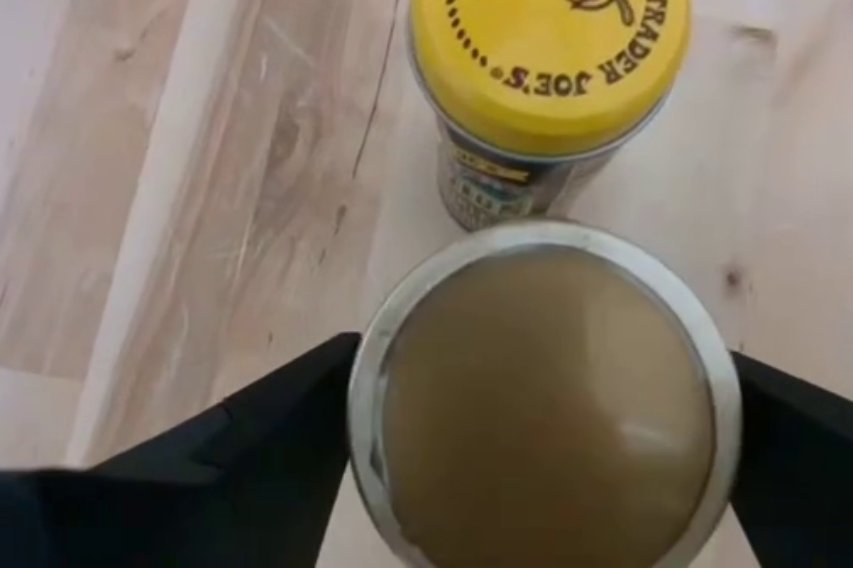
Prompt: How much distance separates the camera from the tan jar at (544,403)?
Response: 77 millimetres.

